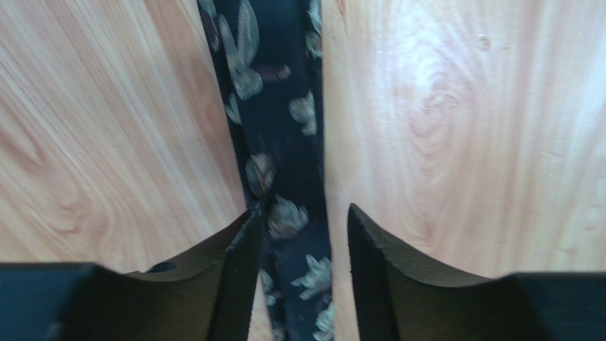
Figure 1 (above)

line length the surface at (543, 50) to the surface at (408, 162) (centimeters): 7.2
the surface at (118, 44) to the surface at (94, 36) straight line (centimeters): 0.9
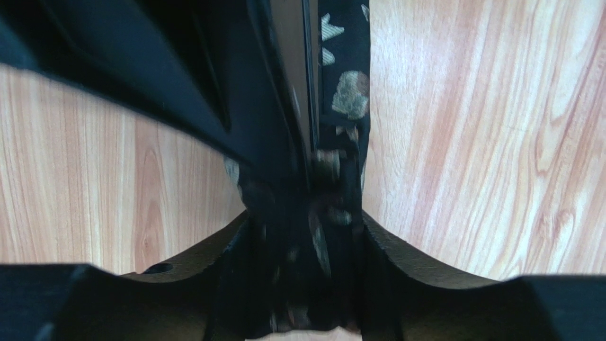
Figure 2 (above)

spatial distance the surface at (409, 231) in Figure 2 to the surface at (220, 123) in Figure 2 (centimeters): 11.3
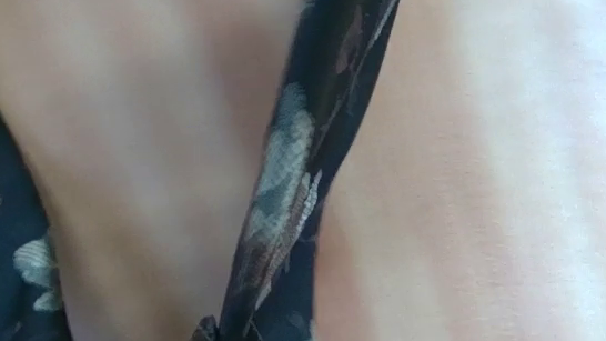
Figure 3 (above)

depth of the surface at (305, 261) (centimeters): 14.6
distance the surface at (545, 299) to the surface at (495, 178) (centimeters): 2.8
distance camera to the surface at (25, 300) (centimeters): 15.7
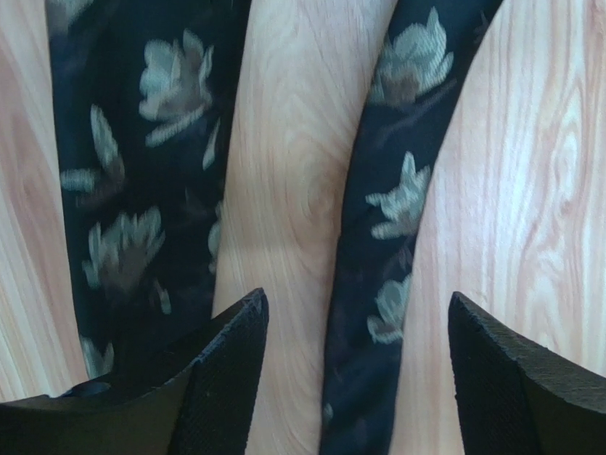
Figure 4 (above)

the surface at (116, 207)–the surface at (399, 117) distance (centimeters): 9.8
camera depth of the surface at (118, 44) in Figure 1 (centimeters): 12.4
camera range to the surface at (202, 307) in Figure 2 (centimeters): 6.4
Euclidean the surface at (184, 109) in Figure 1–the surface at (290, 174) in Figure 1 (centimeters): 5.7
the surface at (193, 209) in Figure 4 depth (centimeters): 16.5
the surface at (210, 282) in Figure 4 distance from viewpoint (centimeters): 17.6
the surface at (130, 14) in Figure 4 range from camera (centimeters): 14.5
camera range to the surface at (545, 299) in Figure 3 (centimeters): 14.5
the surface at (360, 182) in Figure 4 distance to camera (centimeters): 16.4
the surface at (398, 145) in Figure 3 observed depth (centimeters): 13.9
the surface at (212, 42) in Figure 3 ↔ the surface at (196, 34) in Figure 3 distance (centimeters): 0.3
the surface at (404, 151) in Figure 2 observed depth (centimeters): 14.7
